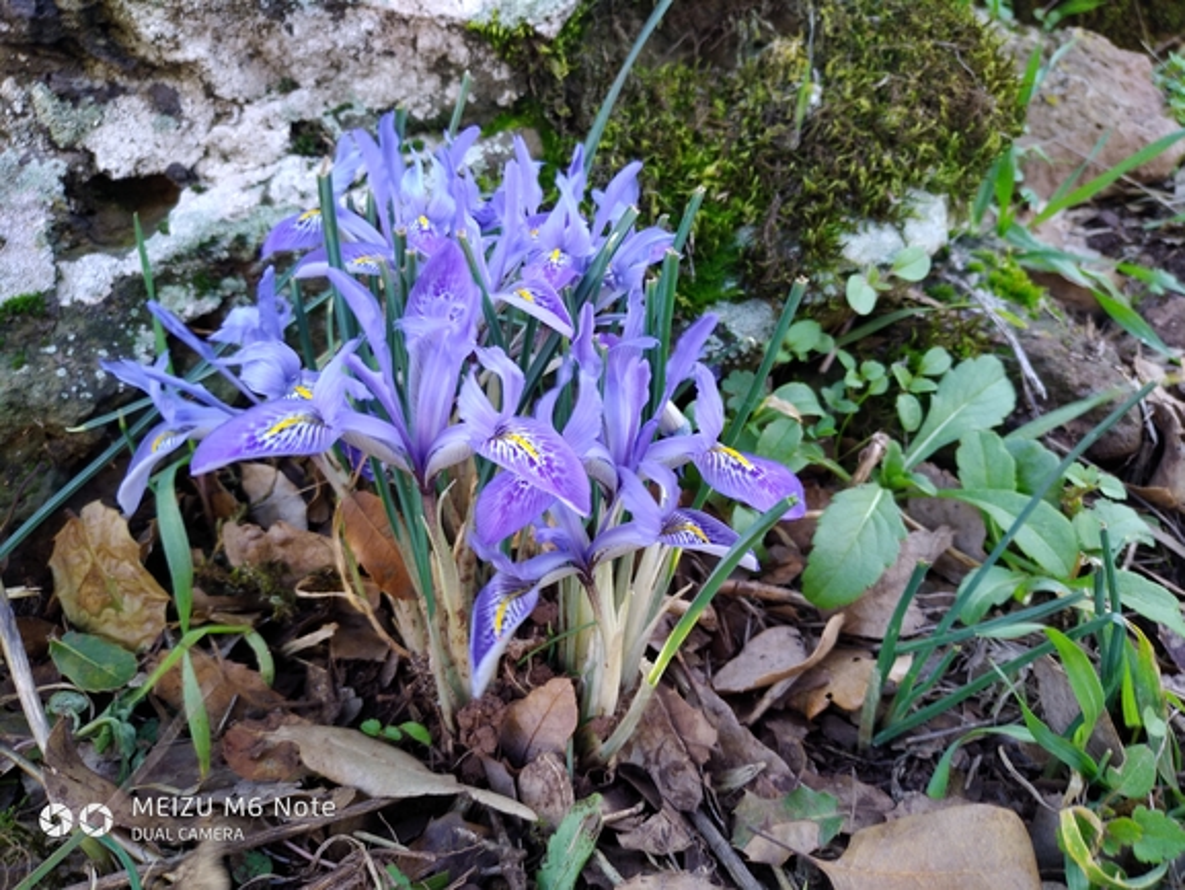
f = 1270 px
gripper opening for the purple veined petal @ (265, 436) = 14 millimeters.
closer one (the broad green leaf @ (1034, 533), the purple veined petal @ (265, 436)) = The purple veined petal.
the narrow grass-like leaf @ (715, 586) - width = 4 millimeters.
